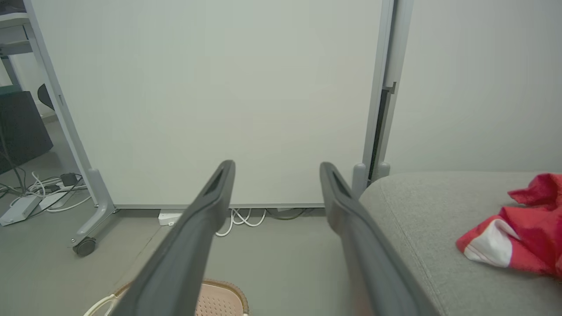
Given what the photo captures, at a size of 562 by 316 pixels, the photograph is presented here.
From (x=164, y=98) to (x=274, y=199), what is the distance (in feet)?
1.587

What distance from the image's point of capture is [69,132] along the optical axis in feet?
2.275

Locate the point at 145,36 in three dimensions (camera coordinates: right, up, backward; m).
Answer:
(-0.362, 0.327, -0.570)

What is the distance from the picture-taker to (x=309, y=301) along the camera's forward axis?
1.801ft

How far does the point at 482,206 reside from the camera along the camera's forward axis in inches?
12.33

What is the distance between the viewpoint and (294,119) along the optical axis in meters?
0.655

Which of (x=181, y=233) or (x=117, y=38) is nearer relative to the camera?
(x=181, y=233)

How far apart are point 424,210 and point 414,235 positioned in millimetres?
53

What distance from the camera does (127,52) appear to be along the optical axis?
23.19 inches

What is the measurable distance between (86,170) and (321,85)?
0.866 m

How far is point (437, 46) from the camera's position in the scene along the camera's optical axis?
554mm

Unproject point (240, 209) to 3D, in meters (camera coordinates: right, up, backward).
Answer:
(-0.162, -0.218, -0.890)

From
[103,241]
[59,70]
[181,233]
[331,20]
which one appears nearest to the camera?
[181,233]

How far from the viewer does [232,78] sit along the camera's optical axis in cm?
61.1

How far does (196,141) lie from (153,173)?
8.54 inches

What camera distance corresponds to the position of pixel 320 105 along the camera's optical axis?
634 mm

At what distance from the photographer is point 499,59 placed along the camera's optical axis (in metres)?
0.555

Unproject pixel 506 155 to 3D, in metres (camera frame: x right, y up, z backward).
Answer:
(0.752, 0.003, -0.675)

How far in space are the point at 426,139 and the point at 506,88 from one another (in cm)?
25.5

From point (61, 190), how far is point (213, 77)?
1075 mm

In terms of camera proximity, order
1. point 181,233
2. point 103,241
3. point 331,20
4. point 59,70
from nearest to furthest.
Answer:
point 181,233, point 331,20, point 59,70, point 103,241

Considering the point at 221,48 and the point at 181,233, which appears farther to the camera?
the point at 221,48
